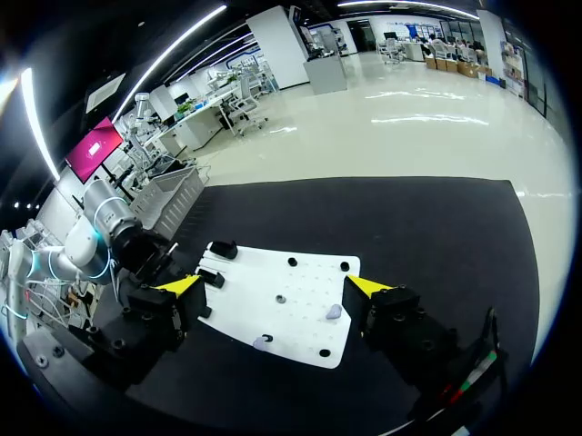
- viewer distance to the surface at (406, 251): 23.1 centimetres
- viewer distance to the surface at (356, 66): 403.5 centimetres
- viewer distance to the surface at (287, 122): 274.0 centimetres
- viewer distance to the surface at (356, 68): 393.2 centimetres
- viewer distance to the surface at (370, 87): 274.1 centimetres
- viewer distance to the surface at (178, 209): 49.5 centimetres
